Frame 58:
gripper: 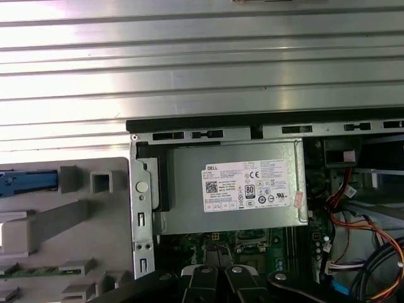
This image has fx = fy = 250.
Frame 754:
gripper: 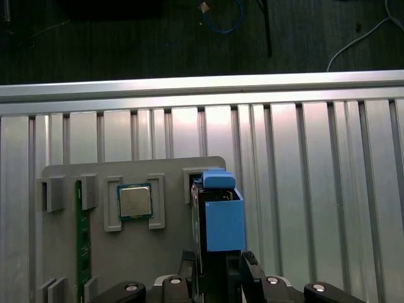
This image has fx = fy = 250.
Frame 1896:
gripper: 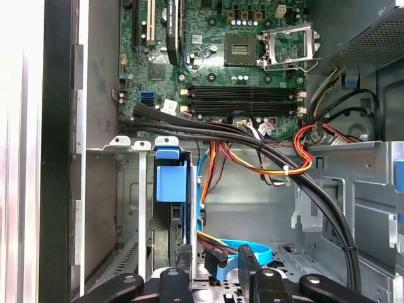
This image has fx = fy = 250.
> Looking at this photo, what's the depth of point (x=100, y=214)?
10.6 inches
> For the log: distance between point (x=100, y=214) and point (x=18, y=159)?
6.4 inches
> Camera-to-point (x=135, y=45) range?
12.5 inches
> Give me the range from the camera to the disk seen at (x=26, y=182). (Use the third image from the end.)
10.7 inches
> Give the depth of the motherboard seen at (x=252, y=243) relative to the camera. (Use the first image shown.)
14.0 inches
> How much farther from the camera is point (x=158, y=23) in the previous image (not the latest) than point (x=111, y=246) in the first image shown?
30.6 inches
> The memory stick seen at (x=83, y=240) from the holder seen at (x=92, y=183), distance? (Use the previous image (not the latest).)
2.3 inches
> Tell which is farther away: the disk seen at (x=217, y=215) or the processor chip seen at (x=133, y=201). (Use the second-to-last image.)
The processor chip
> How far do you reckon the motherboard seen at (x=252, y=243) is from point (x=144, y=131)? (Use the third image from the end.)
9.4 inches
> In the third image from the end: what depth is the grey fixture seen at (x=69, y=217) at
12.6 inches
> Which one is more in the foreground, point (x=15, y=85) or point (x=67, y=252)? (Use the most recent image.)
Point (x=67, y=252)
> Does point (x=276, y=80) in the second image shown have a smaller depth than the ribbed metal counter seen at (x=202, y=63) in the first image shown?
Yes
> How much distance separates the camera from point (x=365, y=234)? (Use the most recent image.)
8.5 inches
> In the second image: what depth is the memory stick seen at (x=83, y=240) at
10.0 inches
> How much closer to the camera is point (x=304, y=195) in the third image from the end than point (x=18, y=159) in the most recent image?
4.3 inches
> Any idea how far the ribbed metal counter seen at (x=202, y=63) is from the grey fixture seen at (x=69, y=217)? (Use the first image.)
11.3 inches
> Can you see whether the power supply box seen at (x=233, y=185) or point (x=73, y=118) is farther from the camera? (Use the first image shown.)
Point (x=73, y=118)
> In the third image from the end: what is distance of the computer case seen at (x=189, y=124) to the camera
8.4 inches
